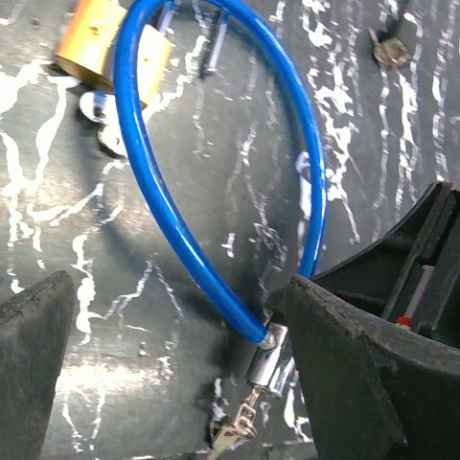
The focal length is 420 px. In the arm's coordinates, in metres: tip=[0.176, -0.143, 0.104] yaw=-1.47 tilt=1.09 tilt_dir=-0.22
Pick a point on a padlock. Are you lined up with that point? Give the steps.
Padlock: pixel (88, 40)
Where the gripper would land if lowered straight down: (91, 282)
Error right in the picture ~ -0.012 m
Error up in the picture ~ 0.127 m
Picture right, in the arm's axes = (cos(yaw), sin(yaw)) = (cos(-1.47), sin(-1.47)) = (0.101, -0.995)
Picture up, in the arm's axes = (-sin(yaw), cos(yaw)) = (0.995, 0.101)
Move = error right * picture right + error up * picture up = -0.012 * (0.101, -0.995) + 0.127 * (0.995, 0.101) = (0.125, 0.025) m
Goal = tip + move = (0.176, -0.143) + (0.125, 0.025) = (0.301, -0.118) m
Distance to move = sqrt(0.125**2 + 0.025**2) = 0.127 m
Lined up (within 0.02 m)? 0.127 >= 0.02, so no
